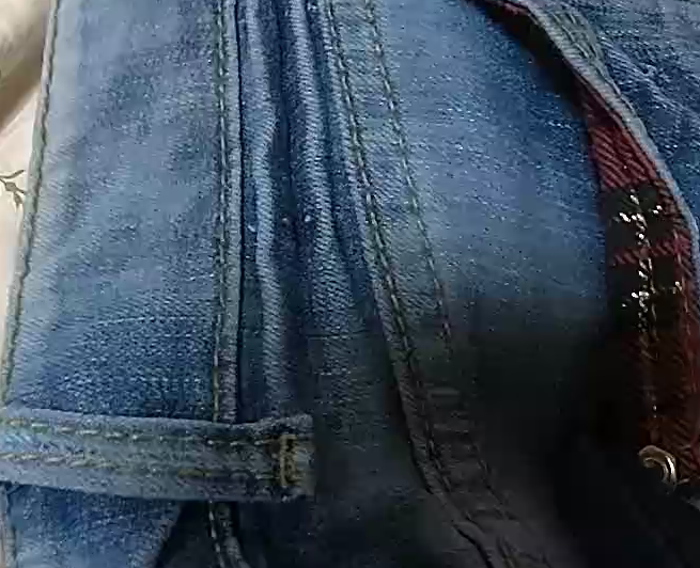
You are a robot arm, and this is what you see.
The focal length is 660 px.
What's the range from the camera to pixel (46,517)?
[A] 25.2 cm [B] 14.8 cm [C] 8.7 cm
C
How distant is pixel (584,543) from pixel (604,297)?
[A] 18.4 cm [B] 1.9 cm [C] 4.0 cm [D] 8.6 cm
C
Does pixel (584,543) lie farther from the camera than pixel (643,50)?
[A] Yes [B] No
B
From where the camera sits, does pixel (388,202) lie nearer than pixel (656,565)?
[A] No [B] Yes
A
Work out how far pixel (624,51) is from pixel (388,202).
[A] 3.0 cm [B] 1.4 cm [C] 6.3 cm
C
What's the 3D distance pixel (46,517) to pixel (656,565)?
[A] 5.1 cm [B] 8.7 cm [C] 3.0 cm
B
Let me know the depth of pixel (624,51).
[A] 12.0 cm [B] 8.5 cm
A
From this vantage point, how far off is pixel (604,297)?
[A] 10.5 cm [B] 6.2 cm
A
